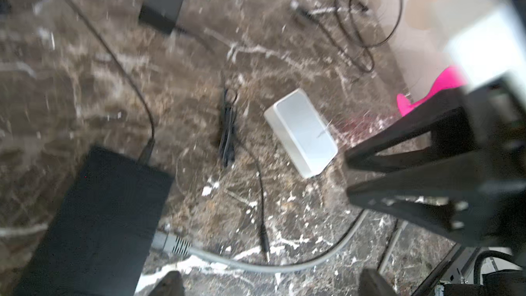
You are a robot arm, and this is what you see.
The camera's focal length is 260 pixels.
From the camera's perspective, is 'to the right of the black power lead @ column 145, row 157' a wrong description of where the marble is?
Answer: yes
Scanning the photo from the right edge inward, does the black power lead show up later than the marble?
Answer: no
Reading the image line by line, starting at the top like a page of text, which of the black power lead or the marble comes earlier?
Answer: the marble
